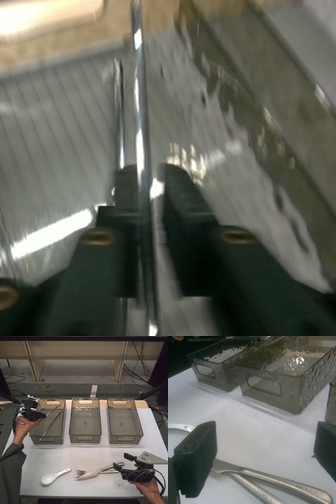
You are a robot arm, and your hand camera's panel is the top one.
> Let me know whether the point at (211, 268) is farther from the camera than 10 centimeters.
no
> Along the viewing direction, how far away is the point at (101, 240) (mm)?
65 millimeters
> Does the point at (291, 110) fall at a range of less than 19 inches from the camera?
yes
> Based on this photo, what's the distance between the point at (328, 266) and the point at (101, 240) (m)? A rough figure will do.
0.21 meters
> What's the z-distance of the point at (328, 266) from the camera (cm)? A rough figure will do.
23 centimeters
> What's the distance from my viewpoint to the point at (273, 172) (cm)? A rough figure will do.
24 centimeters
